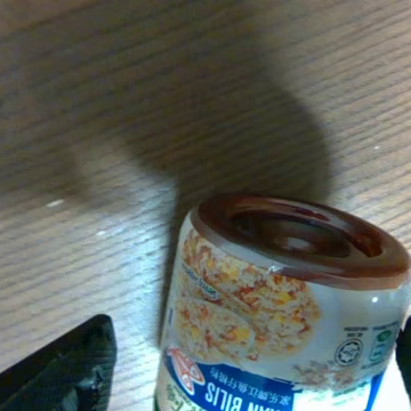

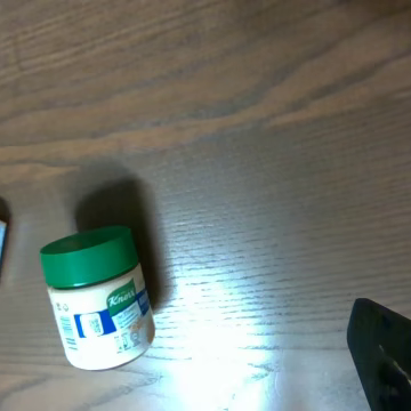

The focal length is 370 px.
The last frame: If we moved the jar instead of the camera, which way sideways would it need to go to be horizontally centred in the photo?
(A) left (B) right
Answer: (B)
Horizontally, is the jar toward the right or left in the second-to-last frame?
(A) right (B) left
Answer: (A)
